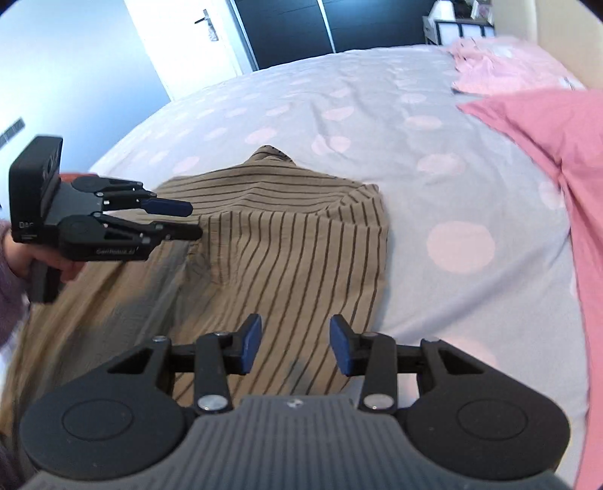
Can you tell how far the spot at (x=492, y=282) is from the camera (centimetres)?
About 17.8 centimetres from the camera.
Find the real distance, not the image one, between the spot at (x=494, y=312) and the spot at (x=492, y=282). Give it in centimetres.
Around 2.6 centimetres.
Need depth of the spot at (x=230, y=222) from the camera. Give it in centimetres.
About 26.9 centimetres from the camera.
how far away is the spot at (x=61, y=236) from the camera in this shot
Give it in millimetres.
Around 170 millimetres.
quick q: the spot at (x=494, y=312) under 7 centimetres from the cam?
no
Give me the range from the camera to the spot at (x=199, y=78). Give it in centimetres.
About 214.8 centimetres from the camera.
